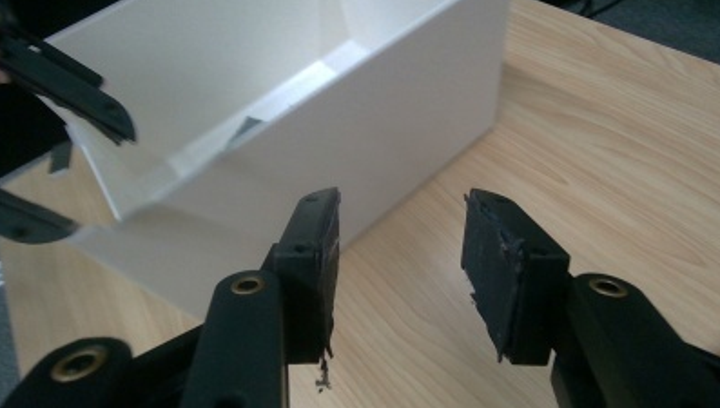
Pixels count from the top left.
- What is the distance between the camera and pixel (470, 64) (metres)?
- 0.267 m.
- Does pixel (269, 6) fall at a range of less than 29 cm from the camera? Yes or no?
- No.
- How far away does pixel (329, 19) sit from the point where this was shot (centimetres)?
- 41.9 cm.
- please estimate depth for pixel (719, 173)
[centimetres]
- 28.6 cm.
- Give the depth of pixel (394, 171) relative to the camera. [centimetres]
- 28.7 cm.
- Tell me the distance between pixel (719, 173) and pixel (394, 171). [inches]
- 9.4 in.
